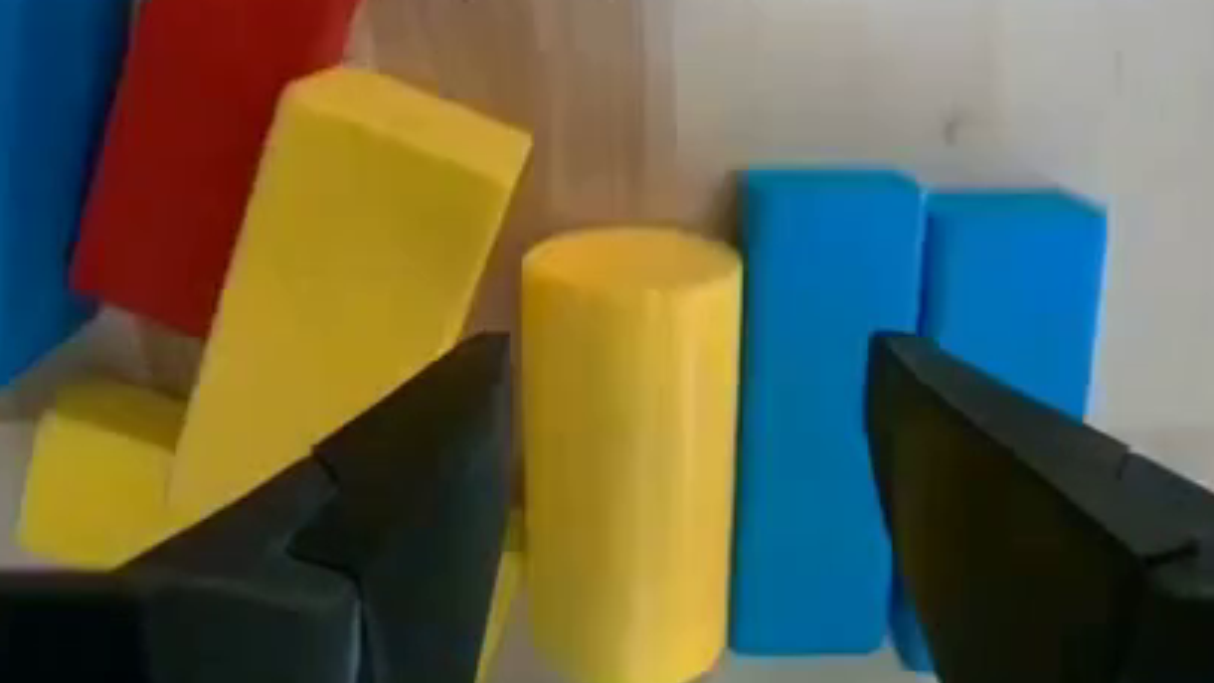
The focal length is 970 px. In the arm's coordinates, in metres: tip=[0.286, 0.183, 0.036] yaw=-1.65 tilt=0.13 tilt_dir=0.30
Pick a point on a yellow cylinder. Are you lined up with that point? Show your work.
Yellow cylinder: pixel (630, 290)
Where the gripper would land: (686, 338)
Offset right in the picture ≈ -0.007 m
Offset up in the picture ≈ 0.007 m
Picture right, in the arm's axes = (cos(yaw), sin(yaw)) = (cos(-1.65), sin(-1.65)) = (-0.079, -0.997)
Picture up, in the arm's axes = (-sin(yaw), cos(yaw)) = (0.997, -0.079)
Move = offset right × picture right + offset up × picture up = -0.007 × (-0.079, -0.997) + 0.007 × (0.997, -0.079) = (0.008, 0.006) m
Goal = tip + move = (0.286, 0.183) + (0.008, 0.006) = (0.294, 0.189) m
Length of the move = √(0.008² + 0.006²) = 0.010 m
Lined up (within 0.02 m)? 0.010 < 0.02, so yes
